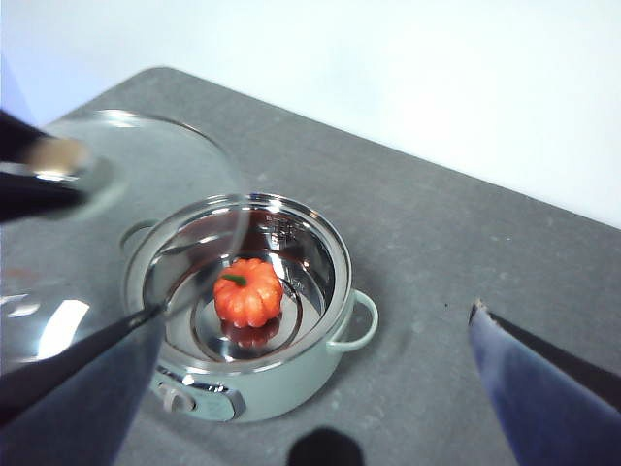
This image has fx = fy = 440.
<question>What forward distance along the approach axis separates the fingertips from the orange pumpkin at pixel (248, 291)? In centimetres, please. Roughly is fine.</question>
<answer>31 cm.</answer>
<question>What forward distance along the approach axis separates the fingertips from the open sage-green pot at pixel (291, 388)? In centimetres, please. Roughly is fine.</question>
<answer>24 cm.</answer>
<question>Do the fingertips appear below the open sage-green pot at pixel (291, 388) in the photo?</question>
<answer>No.</answer>
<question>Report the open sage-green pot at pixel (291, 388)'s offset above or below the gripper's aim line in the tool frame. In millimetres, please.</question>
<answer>Down: 233 mm.</answer>
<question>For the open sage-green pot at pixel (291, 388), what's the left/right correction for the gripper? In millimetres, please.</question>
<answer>Left: 26 mm.</answer>
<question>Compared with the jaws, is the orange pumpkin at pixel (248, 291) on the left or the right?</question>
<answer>Left.</answer>
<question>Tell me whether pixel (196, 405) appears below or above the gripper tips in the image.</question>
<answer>Below.</answer>
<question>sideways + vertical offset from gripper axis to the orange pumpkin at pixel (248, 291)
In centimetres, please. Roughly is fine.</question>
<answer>Left: 8 cm / down: 16 cm.</answer>
